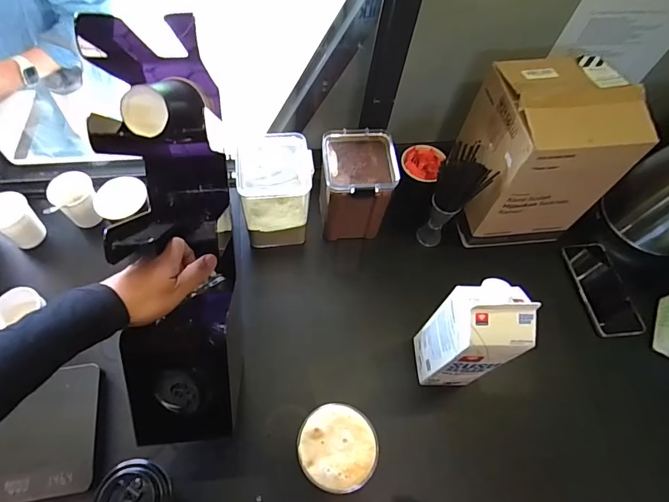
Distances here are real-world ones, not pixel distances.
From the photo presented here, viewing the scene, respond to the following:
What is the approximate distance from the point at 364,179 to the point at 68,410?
1.723 ft

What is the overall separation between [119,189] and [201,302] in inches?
10.35

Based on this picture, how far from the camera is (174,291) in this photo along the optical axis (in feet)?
1.384

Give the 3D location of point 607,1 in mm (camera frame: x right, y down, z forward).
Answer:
(392, -360, 624)

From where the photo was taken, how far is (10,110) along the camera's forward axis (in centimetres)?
83.0

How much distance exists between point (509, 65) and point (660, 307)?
46.0cm

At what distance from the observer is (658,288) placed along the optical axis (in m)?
0.717

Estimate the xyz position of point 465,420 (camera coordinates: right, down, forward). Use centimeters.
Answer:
(19.2, 24.9, 62.1)

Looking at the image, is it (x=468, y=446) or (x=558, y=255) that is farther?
(x=558, y=255)

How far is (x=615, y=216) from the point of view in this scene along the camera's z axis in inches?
28.82

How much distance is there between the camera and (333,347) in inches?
25.88

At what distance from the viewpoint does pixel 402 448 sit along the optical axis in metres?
0.586

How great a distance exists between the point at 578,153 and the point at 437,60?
0.856ft

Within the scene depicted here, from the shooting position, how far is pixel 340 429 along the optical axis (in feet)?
1.577

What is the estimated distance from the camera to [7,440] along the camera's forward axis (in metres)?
0.502

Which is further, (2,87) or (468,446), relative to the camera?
(2,87)

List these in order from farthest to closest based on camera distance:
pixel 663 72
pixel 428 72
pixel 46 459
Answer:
pixel 663 72 → pixel 428 72 → pixel 46 459

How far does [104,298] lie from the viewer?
36.0 cm

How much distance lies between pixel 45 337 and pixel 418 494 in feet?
1.639

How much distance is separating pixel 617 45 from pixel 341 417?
70.7cm

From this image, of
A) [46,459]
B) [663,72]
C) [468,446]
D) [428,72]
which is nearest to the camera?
[46,459]

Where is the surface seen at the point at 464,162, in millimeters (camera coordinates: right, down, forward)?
(184, -126, 601)

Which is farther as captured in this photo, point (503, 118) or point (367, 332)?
point (367, 332)
